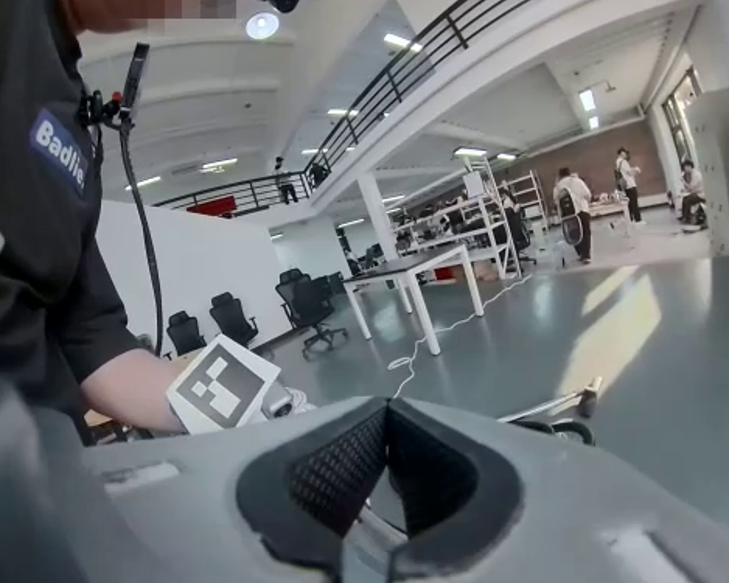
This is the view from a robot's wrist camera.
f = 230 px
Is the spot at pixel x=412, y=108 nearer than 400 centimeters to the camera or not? Yes.
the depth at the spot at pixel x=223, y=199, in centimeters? 499 centimeters from the camera.
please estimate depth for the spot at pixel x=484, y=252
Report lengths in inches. Around 121 inches.
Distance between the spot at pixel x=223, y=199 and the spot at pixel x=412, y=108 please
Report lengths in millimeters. approx 4685 millimeters
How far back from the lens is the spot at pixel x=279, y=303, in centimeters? Around 419 centimeters.
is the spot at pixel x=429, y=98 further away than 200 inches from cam No.
